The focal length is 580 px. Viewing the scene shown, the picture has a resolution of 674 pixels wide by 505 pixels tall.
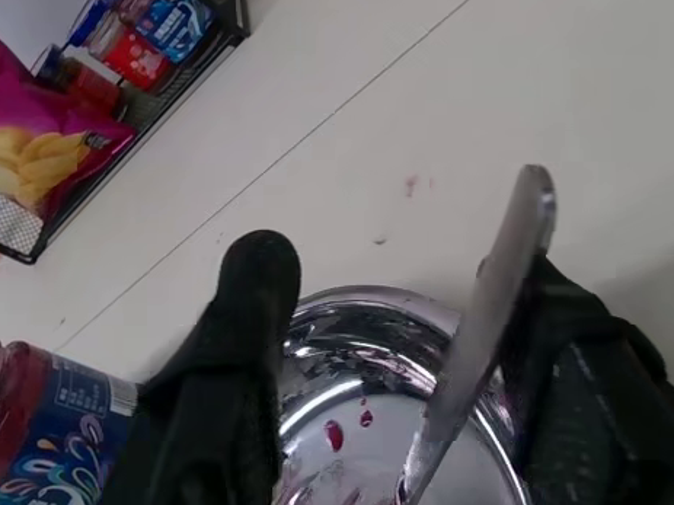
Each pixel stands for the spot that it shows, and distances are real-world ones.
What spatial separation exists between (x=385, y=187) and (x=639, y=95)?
91 mm

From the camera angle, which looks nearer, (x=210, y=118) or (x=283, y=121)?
(x=283, y=121)

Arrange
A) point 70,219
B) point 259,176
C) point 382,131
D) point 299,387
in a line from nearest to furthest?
point 299,387 → point 382,131 → point 259,176 → point 70,219

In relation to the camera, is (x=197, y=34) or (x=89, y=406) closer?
(x=89, y=406)

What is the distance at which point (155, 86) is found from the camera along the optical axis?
48.0cm

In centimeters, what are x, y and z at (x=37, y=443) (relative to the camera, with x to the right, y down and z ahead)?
(-10.7, 6.8, 20.5)

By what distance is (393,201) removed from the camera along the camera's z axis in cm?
21.0

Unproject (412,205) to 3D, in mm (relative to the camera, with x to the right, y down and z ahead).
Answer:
(27, -16, 201)

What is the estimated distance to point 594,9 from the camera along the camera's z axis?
7.31 inches

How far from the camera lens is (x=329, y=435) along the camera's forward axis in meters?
0.17

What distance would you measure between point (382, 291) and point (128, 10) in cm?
35.8

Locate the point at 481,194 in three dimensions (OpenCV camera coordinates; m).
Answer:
(0.046, -0.018, 0.181)

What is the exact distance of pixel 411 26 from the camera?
26.3 centimetres

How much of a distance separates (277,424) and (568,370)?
4.0cm

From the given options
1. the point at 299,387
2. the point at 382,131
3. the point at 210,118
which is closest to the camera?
the point at 299,387

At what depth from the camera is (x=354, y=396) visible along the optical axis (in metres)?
0.17

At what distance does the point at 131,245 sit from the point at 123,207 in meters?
0.06

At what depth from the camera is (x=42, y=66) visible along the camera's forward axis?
49.6 centimetres

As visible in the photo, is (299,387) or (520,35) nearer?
(299,387)

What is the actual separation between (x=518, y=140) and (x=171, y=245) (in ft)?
0.71

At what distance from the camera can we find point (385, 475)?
0.489 feet

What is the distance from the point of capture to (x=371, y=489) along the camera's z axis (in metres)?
0.15

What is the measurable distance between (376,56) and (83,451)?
0.694 ft
